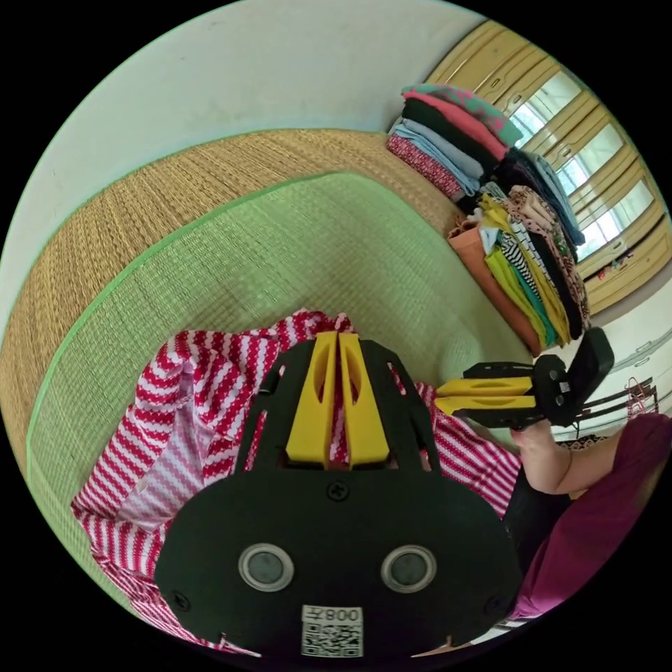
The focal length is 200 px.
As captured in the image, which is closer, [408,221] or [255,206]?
[255,206]

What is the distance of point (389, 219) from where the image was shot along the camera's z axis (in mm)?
389

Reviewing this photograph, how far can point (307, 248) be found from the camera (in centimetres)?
27.9

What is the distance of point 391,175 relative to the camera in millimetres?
515

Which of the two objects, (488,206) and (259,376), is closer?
(259,376)

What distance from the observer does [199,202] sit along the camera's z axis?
24.0 cm

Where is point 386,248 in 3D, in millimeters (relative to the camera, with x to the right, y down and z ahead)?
(95, -165, 346)

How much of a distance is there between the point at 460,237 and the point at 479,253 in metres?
0.065

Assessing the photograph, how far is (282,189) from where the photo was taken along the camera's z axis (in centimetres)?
30.8

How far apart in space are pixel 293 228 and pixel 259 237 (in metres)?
0.058

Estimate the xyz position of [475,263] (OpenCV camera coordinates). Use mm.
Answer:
(366, -195, 424)

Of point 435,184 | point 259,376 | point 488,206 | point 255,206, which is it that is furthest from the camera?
point 435,184

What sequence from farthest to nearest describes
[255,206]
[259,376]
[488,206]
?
[488,206] → [255,206] → [259,376]

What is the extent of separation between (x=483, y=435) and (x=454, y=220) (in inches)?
26.98

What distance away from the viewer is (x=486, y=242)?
38.3cm

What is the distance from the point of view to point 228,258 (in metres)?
0.230

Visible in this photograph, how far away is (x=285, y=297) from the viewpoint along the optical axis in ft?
0.793

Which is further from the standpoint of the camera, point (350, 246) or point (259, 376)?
point (350, 246)

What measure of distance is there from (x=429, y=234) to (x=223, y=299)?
48.3 centimetres

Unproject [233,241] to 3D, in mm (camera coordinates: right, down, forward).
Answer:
(-145, -134, 240)

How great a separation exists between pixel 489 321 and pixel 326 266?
43.6cm

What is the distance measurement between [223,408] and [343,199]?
41.8 cm

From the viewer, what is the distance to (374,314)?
28.2cm
